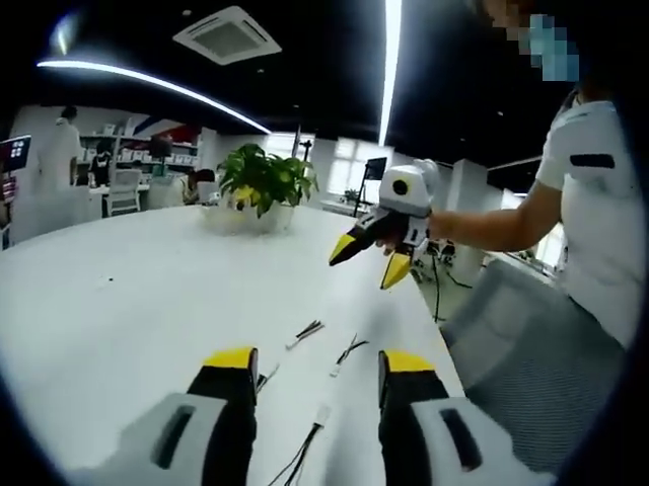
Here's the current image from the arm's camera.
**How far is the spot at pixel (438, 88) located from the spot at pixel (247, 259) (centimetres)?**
322 cm

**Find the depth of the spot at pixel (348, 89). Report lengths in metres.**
2.74 m

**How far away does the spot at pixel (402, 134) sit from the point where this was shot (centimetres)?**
392 cm

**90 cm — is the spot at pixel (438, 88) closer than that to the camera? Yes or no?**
no

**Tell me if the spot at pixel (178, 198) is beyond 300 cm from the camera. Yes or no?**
no

